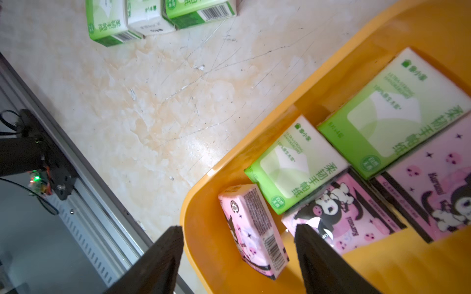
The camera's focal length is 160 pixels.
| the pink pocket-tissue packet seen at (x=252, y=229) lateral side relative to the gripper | Right |
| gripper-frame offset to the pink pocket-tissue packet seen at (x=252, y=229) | Right: 0.5 inches, then down: 1.4 inches, then forward: 1.3 inches |
